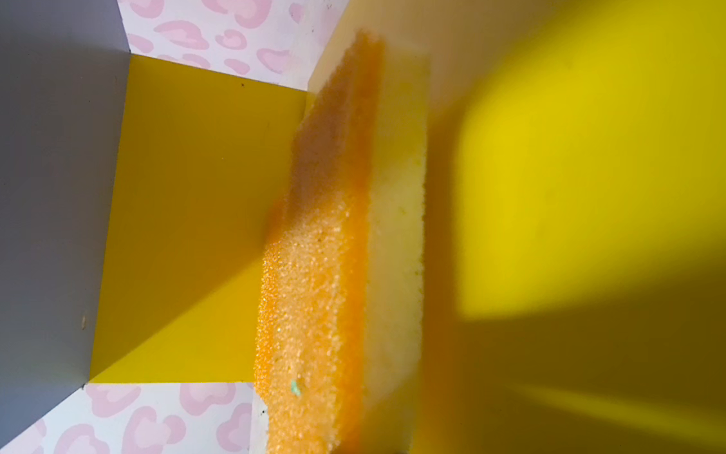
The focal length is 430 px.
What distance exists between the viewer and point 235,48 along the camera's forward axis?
56.4 centimetres

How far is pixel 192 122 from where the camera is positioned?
0.298m

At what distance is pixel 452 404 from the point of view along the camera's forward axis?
0.107 meters

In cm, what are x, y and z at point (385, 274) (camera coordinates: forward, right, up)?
(9.1, 0.5, -0.9)

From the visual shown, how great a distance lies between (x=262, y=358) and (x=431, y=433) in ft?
0.563

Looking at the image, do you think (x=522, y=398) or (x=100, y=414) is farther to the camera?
(x=100, y=414)

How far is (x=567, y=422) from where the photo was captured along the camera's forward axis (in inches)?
2.93

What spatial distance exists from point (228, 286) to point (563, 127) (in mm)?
254

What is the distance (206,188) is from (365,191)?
0.750 feet

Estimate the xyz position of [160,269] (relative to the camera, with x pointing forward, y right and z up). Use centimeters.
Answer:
(27.8, -13.1, -2.6)

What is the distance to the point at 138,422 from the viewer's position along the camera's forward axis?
557 mm

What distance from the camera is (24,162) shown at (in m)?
0.142

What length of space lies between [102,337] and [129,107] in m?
0.139

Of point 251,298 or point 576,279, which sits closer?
point 576,279

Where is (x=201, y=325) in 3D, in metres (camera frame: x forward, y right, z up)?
(0.283, -0.107, -0.061)

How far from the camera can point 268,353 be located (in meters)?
0.253

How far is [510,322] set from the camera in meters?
0.090

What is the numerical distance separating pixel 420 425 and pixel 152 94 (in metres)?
0.269

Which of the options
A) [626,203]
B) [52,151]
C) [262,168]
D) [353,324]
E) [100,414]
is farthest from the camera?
[100,414]

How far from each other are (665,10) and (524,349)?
0.189ft

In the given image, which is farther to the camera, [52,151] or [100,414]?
[100,414]

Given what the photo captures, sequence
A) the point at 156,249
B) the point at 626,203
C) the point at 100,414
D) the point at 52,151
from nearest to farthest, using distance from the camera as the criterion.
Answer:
the point at 626,203 < the point at 52,151 < the point at 156,249 < the point at 100,414

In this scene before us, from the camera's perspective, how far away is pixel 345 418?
84 millimetres
